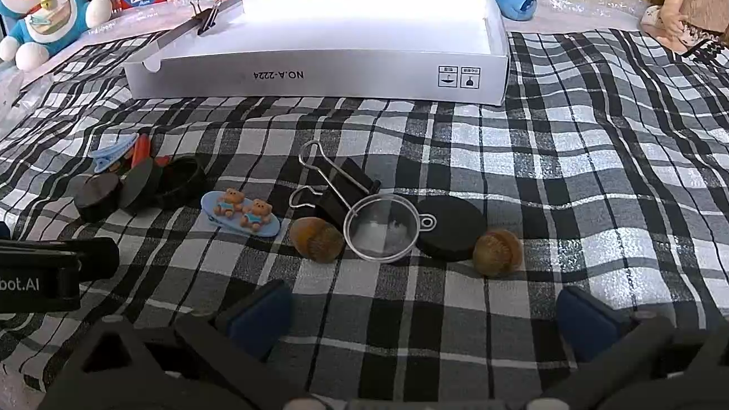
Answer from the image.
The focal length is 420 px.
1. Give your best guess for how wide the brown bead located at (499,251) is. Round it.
roughly 2 centimetres
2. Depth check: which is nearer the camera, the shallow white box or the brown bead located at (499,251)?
the brown bead
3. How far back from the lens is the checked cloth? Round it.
roughly 21 centimetres
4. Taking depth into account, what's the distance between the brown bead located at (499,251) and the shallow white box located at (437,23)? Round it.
roughly 31 centimetres
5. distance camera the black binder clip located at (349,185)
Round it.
roughly 19 centimetres
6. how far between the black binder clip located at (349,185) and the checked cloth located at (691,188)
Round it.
roughly 19 centimetres
